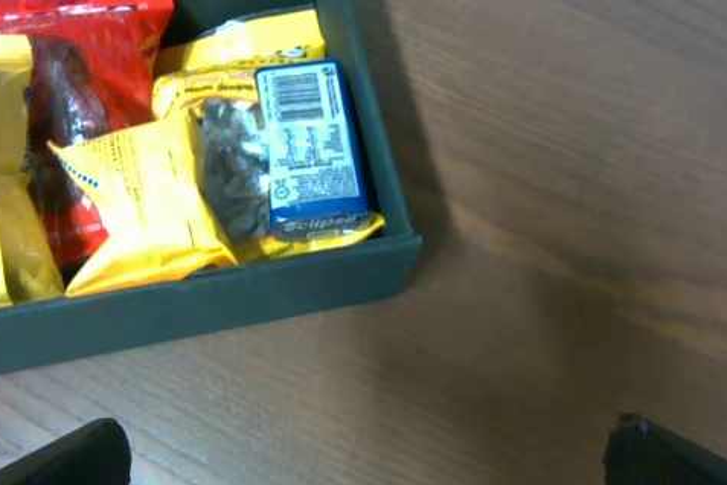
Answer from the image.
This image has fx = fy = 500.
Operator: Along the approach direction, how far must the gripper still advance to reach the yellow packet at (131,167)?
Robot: 4.2 inches
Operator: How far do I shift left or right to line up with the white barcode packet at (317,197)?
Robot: 0.7 inches to the left
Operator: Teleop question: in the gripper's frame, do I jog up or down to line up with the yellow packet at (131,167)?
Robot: up
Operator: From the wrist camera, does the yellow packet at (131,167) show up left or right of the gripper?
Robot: left
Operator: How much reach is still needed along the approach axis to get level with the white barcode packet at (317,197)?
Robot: 4.4 inches
